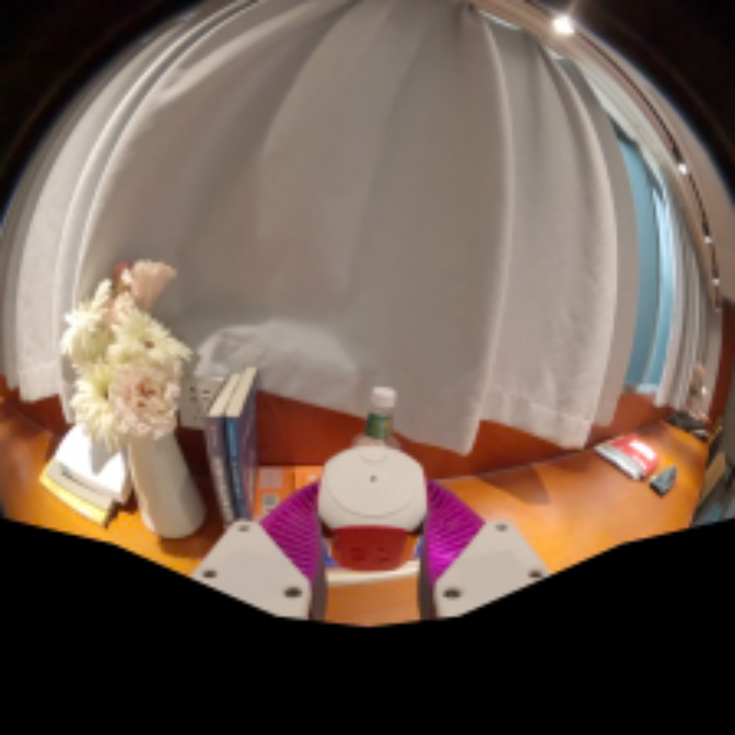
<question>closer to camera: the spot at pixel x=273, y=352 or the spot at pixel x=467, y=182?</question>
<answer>the spot at pixel x=467, y=182</answer>
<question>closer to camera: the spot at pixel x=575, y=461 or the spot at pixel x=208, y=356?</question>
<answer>the spot at pixel x=208, y=356</answer>
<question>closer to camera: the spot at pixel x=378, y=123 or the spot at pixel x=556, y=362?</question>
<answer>the spot at pixel x=378, y=123</answer>
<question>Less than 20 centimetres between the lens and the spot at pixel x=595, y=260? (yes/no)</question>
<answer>no</answer>
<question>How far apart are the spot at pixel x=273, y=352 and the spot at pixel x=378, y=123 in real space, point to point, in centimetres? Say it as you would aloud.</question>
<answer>forty-four centimetres</answer>
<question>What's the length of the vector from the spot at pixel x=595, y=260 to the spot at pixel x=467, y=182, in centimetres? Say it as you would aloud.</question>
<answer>twenty-eight centimetres</answer>
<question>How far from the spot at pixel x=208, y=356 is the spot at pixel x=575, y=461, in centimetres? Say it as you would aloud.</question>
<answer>ninety-six centimetres</answer>
